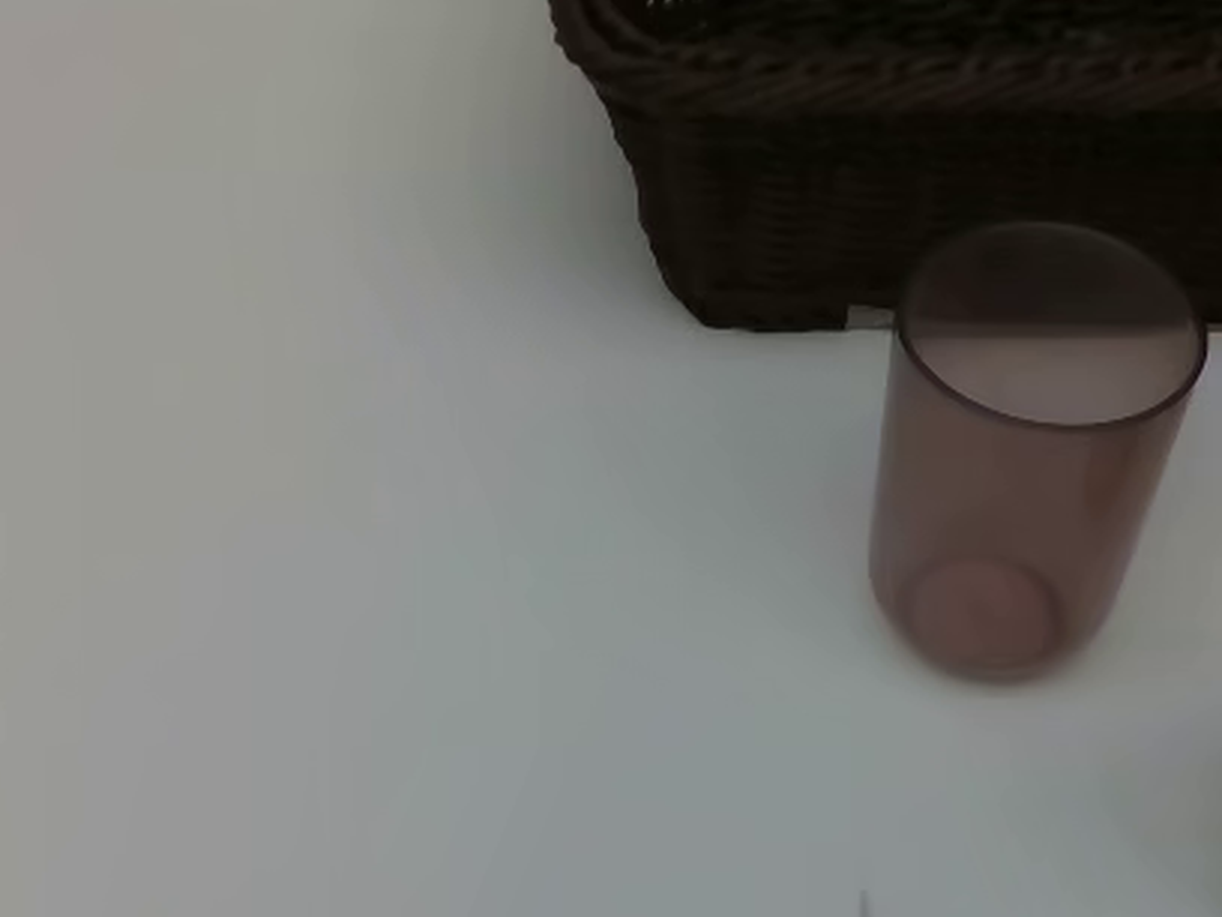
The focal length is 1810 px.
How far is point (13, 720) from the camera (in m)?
0.433
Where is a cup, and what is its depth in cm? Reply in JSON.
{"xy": [1028, 454], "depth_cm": 38.5}
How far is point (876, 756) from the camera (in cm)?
44.6
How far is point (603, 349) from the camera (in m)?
0.524
